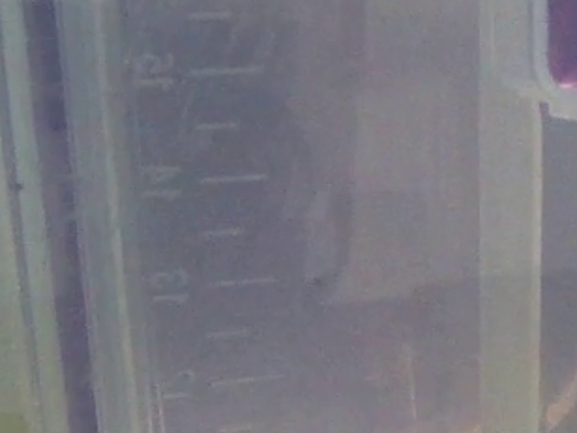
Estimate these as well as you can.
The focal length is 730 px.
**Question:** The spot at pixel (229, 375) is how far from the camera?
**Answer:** 0.202 metres

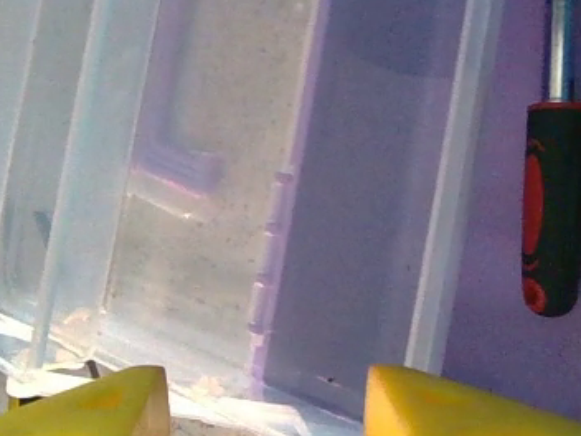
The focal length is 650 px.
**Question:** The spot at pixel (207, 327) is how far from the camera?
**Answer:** 0.298 metres

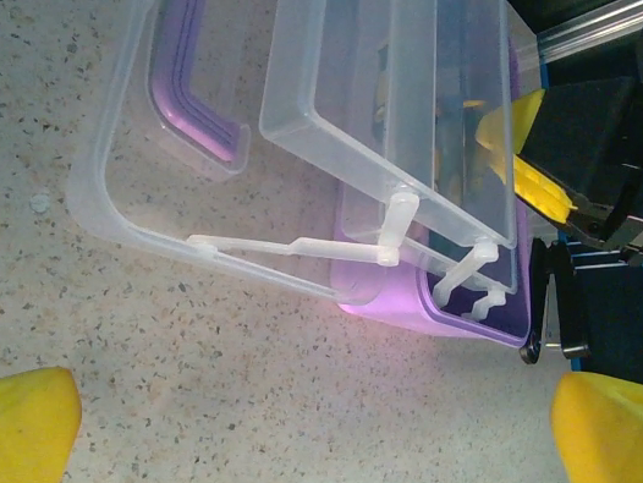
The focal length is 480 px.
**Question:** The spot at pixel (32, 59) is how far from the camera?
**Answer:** 0.188 metres

